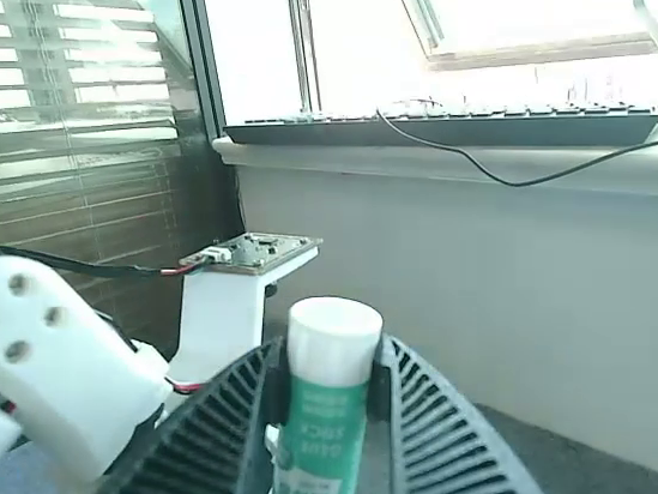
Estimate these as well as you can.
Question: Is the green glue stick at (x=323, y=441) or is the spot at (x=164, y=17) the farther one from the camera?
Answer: The spot at (x=164, y=17), by depth.

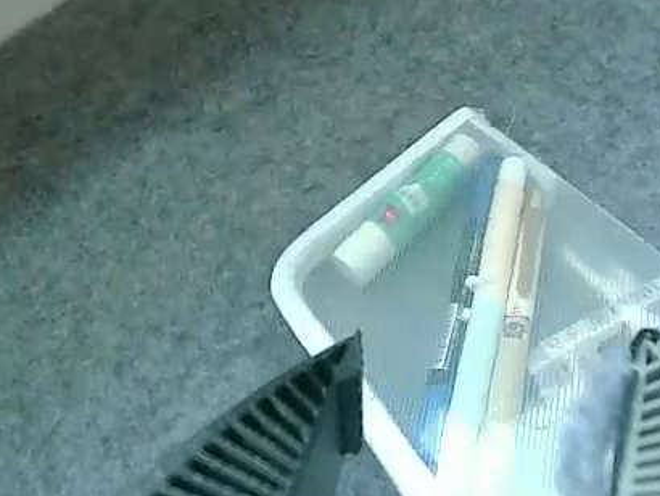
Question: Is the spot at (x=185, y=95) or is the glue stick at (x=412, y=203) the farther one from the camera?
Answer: The spot at (x=185, y=95), by depth.

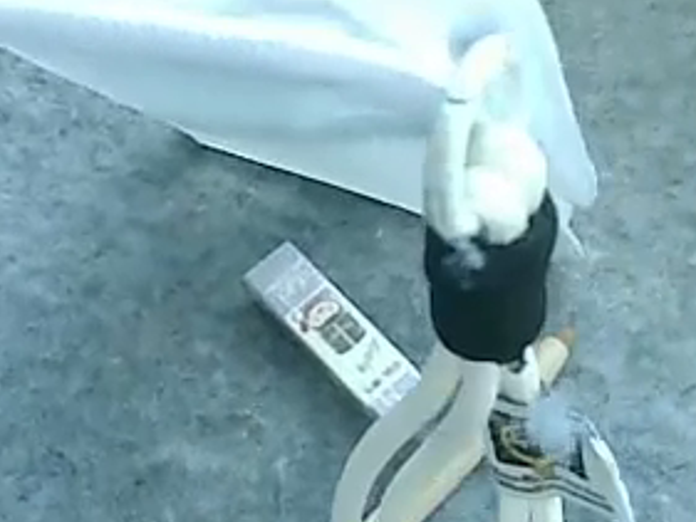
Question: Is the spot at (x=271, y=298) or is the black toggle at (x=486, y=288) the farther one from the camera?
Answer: The spot at (x=271, y=298), by depth.

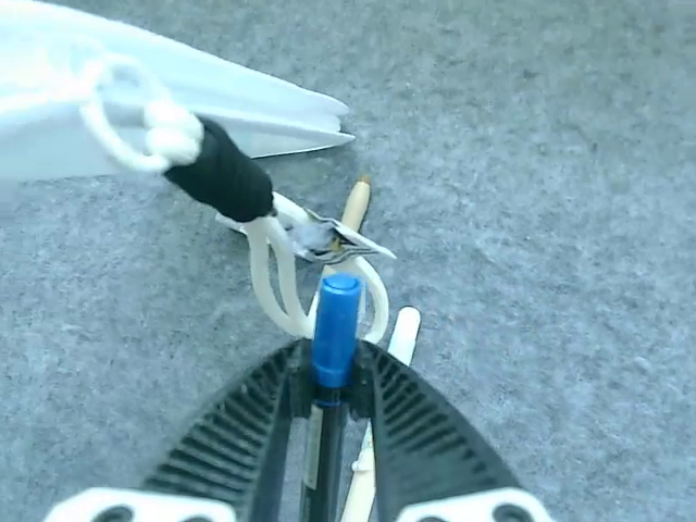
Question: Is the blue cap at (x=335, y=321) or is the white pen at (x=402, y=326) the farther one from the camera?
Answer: The white pen, by depth.

